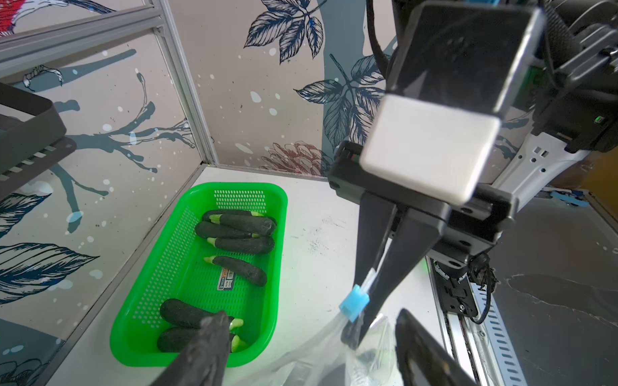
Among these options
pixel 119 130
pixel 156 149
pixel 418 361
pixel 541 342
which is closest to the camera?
pixel 418 361

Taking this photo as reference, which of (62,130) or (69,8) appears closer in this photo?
(62,130)

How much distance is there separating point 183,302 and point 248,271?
0.132 metres

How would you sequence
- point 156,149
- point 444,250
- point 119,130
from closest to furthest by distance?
point 444,250, point 119,130, point 156,149

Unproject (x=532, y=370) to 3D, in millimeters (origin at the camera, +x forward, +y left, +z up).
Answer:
(417, -412, -306)

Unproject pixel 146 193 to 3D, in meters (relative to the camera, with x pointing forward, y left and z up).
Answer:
(0.626, 0.445, -0.002)

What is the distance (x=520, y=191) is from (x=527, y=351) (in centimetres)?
30.7

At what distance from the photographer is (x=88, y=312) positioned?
495 mm

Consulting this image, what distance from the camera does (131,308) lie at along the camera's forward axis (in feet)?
1.294

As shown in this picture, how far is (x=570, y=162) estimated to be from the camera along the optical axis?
31.3 cm

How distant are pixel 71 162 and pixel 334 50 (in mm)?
590

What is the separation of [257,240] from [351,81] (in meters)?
0.436

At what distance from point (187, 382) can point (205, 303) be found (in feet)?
1.611

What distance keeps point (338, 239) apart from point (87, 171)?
579 millimetres

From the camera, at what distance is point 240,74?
0.619m

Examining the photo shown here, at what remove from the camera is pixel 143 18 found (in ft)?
1.653

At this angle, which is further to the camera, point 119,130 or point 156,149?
point 156,149

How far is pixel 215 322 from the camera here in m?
0.084

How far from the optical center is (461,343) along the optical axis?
44.6cm

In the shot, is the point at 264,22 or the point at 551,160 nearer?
the point at 551,160

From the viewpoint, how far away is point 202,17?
0.548m

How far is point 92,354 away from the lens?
1.415 ft

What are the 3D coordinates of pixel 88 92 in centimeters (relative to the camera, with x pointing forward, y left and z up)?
(45.5, 44.3, 19.0)
